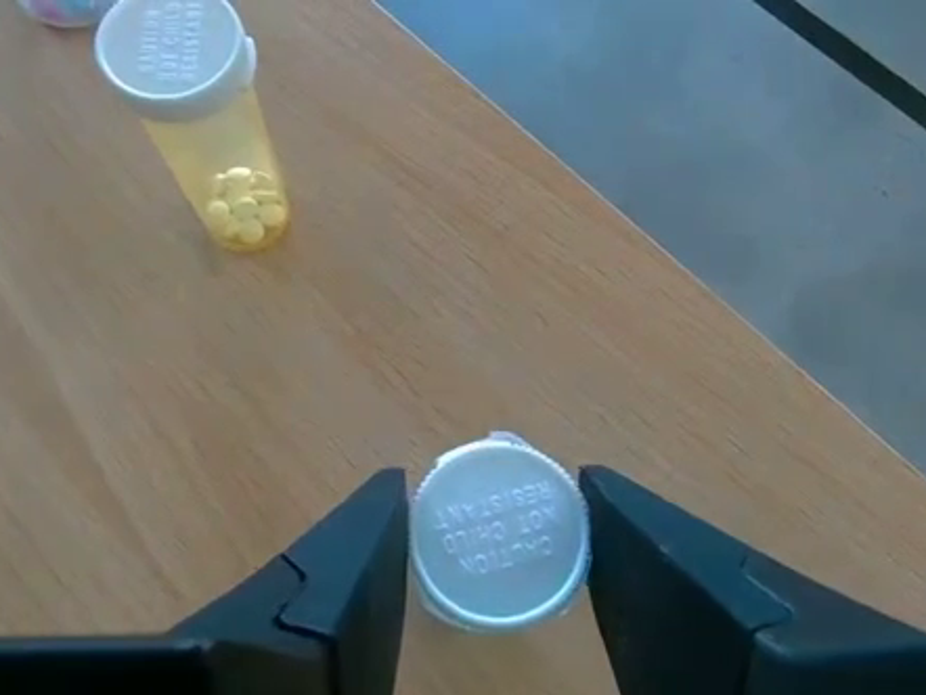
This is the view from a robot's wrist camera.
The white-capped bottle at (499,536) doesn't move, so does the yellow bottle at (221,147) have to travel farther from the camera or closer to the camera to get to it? Closer.
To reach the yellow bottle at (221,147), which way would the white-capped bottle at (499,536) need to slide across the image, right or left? Left.
